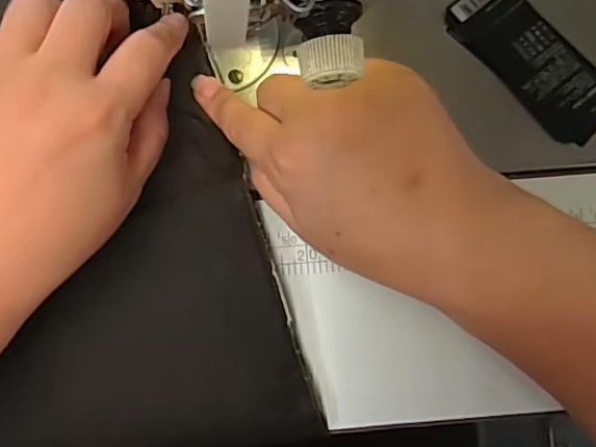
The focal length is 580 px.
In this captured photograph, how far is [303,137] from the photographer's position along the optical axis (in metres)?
0.24

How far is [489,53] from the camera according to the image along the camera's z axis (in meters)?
0.32

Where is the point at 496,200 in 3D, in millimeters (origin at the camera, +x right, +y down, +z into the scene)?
(79, -10, 248)

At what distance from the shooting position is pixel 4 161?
0.23 m

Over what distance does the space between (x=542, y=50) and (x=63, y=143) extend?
24.4 centimetres

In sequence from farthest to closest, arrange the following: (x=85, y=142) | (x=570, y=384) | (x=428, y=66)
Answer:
1. (x=428, y=66)
2. (x=570, y=384)
3. (x=85, y=142)

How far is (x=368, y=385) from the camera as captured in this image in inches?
11.82

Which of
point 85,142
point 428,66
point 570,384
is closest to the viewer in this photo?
point 85,142

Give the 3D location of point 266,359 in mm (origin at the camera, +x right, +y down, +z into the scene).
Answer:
(-16, 66, 287)

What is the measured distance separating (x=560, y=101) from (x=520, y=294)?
123 millimetres

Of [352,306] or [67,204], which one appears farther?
[352,306]

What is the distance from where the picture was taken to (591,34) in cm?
34.4

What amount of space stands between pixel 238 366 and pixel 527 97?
202 millimetres

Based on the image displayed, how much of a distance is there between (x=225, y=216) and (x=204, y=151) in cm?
3.4

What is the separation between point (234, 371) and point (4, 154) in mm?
149

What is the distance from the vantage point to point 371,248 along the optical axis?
0.792 ft

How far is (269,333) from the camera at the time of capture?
28.7cm

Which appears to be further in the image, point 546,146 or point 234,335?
point 546,146

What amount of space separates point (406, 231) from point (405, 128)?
0.142ft

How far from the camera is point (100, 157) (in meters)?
0.24

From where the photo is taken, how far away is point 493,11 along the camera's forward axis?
31.6cm

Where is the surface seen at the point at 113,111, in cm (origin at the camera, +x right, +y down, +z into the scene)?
(-7.7, -4.6, 23.5)

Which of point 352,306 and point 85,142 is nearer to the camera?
point 85,142
